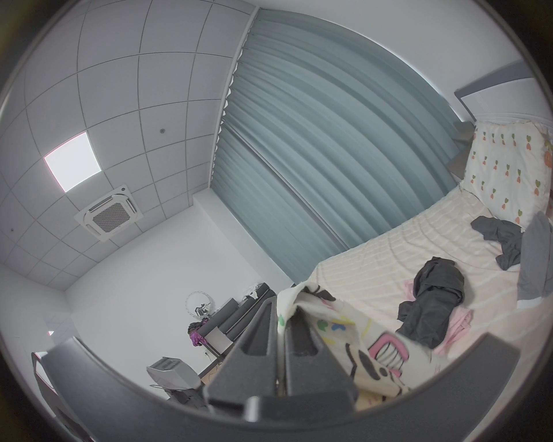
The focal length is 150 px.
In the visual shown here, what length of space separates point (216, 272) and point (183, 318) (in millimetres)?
1113

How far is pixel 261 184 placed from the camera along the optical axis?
2134 millimetres

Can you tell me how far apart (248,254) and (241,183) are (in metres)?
1.39

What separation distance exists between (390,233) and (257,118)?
1863 mm

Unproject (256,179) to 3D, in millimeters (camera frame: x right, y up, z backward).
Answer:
(-290, 616, -2158)

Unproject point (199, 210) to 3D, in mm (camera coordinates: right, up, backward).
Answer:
(-1756, 251, -3169)

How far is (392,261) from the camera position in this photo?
741 millimetres

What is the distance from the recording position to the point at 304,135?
138.0 centimetres

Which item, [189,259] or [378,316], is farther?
[189,259]

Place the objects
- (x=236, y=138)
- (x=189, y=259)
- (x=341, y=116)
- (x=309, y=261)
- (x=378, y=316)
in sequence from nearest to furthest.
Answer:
(x=378, y=316) → (x=341, y=116) → (x=236, y=138) → (x=309, y=261) → (x=189, y=259)

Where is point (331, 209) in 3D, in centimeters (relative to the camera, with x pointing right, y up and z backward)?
(63.1, 13.1, -162.3)

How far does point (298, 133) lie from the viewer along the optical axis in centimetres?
141.0

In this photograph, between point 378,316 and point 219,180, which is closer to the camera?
point 378,316

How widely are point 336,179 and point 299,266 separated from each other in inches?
65.42

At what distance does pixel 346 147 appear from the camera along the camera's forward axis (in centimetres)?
119.5

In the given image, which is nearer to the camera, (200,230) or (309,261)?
(309,261)

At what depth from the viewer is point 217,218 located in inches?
118.66

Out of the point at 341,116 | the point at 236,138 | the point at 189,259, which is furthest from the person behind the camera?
the point at 189,259

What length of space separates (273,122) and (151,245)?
3188 mm

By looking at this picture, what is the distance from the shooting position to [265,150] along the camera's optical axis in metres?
1.78

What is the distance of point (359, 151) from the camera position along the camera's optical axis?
1.14 metres

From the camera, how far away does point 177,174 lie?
2246 mm

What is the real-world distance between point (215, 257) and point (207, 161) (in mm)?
1931
